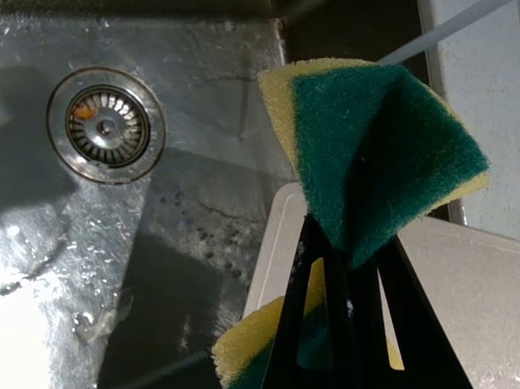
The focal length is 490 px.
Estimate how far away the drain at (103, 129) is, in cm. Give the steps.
Physical size ≈ 11.8 cm
Opposite edges: (88, 177), (123, 73)
Size in the image = sqrt((123 - 88)^2 + (177 - 73)^2) = 110 px
Distance from the camera = focal length * physical size / size in the image = 490 * 11.8 / 110 = 52.6 cm
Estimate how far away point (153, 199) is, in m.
0.54
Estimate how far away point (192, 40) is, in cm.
55.8
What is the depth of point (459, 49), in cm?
53.1
